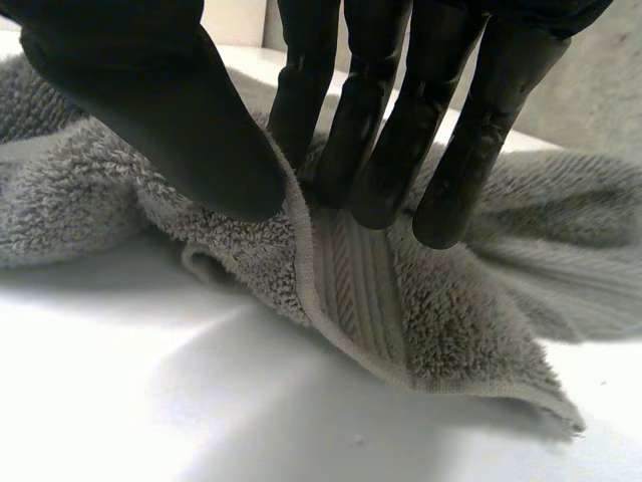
Of pixel <106, 353> and pixel <613, 126>, which has the smaller depth?
Pixel <106, 353>, it seems.
Of pixel <209, 374> and pixel <581, 149>, which has the smaller depth?
Pixel <209, 374>, it seems.
depth of pixel <121, 363>
It's about 6.0 inches away.
